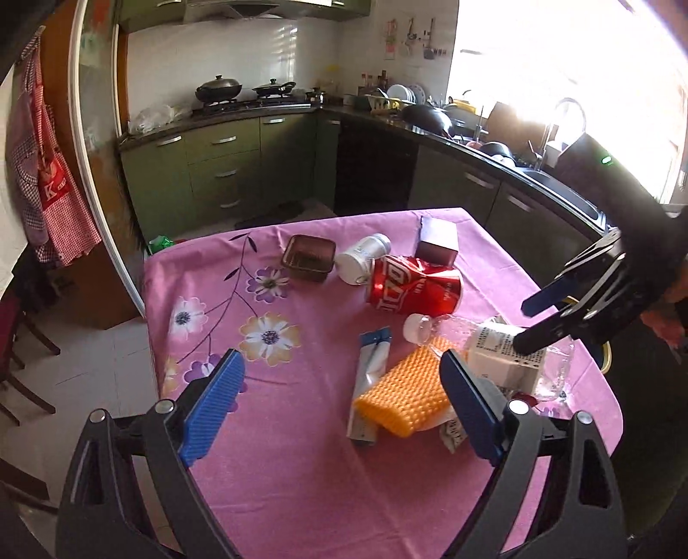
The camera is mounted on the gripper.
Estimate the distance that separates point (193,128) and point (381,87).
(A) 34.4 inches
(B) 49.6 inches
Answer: B
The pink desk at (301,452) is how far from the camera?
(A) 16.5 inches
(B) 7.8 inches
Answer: B
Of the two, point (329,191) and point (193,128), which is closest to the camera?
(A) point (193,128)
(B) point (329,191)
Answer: A
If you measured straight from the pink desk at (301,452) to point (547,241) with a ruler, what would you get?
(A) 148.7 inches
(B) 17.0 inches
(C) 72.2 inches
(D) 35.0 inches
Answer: D
